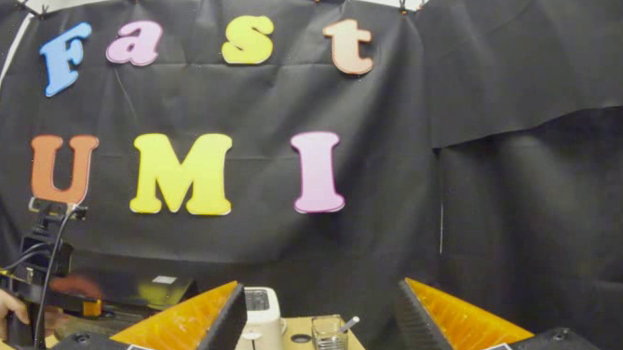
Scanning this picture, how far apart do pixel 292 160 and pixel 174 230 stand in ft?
1.66

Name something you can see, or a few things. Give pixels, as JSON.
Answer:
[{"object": "oven", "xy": [143, 289]}]

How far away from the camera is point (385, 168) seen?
110.9cm

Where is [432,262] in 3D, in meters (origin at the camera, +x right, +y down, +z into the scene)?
(0.480, 0.397, 1.077)

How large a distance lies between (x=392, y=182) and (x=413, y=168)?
0.11m

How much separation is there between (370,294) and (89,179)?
3.778 feet

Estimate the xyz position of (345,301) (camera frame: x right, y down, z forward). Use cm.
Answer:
(12.7, 54.1, 103.8)

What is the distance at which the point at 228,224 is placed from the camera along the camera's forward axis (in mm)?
993

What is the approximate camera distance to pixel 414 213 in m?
1.09

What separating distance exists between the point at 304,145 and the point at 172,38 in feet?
2.46

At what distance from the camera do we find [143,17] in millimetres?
977

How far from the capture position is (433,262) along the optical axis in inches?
42.41

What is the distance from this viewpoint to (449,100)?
100.1cm

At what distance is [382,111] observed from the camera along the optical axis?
1122mm

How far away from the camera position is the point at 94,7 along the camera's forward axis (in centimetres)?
89.4
